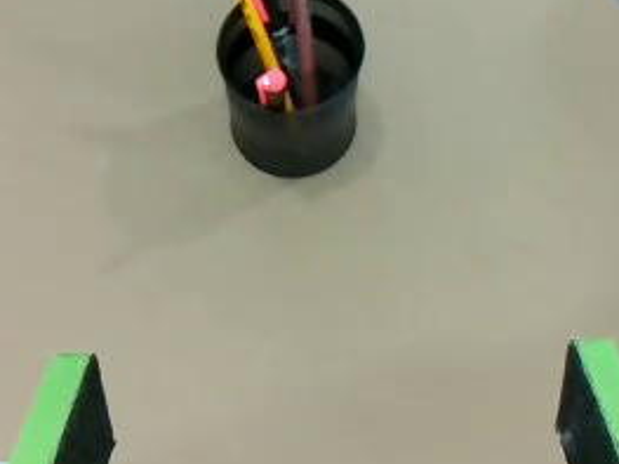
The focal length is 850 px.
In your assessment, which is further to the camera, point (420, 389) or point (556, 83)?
point (556, 83)

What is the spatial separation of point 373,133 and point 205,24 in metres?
0.141

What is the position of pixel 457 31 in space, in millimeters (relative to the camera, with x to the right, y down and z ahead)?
(103, -137, 574)

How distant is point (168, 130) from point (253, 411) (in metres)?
0.190

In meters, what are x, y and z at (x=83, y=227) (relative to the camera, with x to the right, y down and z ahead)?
(-0.144, -0.001, 0.533)

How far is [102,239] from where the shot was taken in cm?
53.1

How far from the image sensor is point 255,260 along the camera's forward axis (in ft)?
1.729

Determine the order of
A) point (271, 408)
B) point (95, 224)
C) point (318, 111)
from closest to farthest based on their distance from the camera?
point (318, 111), point (271, 408), point (95, 224)

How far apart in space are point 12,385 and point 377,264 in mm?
237

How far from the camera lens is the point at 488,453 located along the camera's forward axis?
0.489m

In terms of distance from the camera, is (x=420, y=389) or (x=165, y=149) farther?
(x=165, y=149)

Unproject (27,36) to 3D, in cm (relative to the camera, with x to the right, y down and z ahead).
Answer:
(-20.3, -13.6, 57.6)

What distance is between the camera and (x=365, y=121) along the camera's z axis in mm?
554

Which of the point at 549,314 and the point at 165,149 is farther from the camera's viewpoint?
the point at 165,149

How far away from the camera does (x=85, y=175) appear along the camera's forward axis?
0.544m

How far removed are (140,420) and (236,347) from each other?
73 mm

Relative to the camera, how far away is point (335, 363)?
507mm

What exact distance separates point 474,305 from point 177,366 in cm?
18.3

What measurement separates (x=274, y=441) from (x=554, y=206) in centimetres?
22.9

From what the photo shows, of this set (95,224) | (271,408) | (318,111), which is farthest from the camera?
(95,224)

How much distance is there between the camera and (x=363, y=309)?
517 millimetres

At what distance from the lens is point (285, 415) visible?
0.499 meters

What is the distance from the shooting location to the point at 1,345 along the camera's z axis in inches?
20.10
